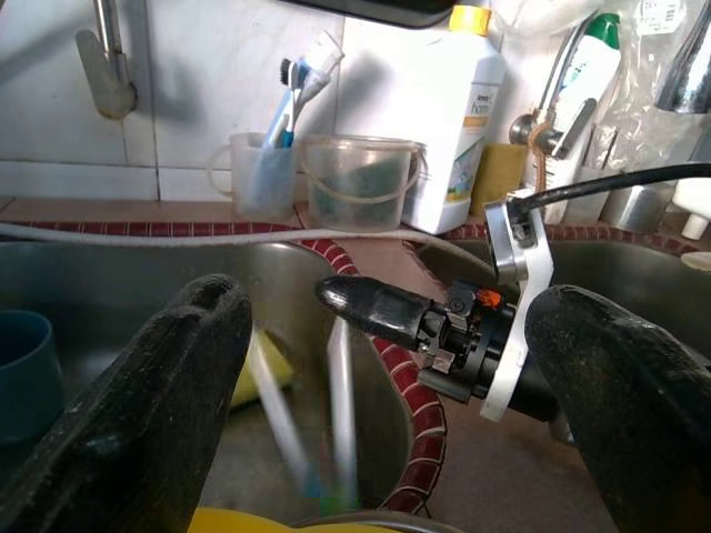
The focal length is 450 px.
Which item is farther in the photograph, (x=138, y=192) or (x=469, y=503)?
(x=138, y=192)

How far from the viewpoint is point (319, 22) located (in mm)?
466

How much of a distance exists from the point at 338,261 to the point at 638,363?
368mm

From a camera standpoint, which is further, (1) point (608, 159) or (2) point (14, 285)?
(1) point (608, 159)

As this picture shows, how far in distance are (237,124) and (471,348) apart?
37.5 cm

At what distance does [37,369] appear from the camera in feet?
1.176

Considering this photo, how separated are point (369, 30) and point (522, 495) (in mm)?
460

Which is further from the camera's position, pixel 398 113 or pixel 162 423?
pixel 398 113

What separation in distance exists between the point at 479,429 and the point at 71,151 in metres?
0.462

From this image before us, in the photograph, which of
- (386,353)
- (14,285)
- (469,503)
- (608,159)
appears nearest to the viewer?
(469,503)

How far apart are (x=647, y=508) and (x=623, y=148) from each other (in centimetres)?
59.4

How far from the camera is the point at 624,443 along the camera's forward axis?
0.229 feet

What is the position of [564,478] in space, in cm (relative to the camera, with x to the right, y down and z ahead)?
(10.8, 11.3, 23.1)

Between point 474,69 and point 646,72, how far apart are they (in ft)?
0.767

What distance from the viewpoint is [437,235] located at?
1.723ft

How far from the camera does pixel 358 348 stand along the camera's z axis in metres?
0.353

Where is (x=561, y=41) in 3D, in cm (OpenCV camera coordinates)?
(24.7, -26.9, 53.9)

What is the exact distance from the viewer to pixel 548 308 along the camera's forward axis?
3.76 inches

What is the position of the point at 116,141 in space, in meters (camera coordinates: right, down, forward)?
(-0.251, -0.125, 0.459)

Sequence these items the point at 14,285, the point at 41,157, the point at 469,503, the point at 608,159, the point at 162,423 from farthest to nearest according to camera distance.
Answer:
the point at 608,159
the point at 41,157
the point at 14,285
the point at 469,503
the point at 162,423

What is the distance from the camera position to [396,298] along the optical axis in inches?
9.93

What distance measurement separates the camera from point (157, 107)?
0.456 m

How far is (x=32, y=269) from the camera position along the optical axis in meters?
0.402
